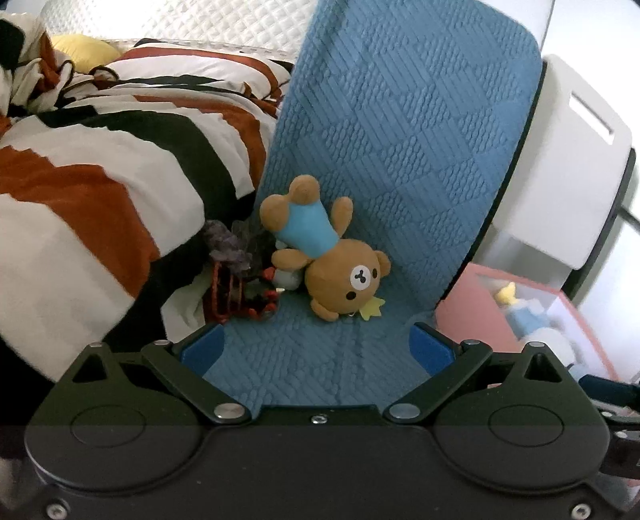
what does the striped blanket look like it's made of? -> soft fabric
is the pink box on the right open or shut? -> it's open, and you can see toys inside.
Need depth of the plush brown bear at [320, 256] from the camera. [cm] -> 44.1
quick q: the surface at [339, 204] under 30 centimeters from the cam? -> no
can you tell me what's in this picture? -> a brown teddy bear in a blue top lies tipped over on a blue quilted chair, with a striped blanket on a bed to the left, a pink box holding soft toys on the right, and a black gripper along the bottom.
